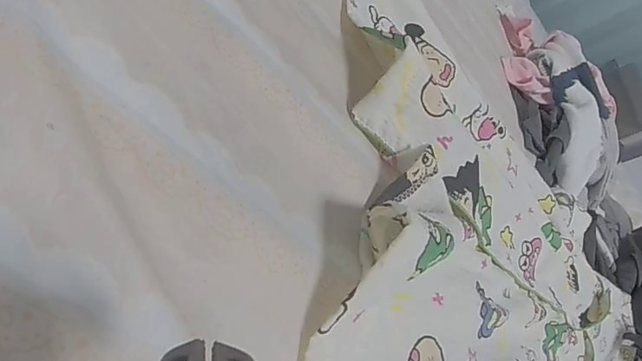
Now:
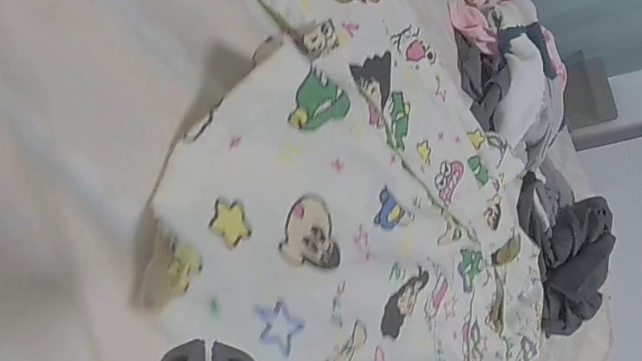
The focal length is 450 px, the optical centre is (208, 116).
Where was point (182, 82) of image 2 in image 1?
[314, 261]
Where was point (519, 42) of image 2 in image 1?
[573, 89]
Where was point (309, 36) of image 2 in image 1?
[412, 169]
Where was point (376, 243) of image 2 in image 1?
[482, 358]
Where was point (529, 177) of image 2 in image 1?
[592, 218]
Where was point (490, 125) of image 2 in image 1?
[555, 180]
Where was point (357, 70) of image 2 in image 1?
[451, 182]
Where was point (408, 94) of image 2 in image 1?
[487, 183]
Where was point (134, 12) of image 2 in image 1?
[273, 204]
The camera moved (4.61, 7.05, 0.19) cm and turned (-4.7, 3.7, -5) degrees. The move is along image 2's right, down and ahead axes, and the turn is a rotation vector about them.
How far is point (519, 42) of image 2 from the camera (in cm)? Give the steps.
Match in image 1: (573, 89)
Lens distortion: too large to triangulate
Depth ≈ 57.1 cm
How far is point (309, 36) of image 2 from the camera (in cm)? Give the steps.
Match in image 1: (412, 169)
Lens distortion: too large to triangulate
Depth ≈ 26.8 cm
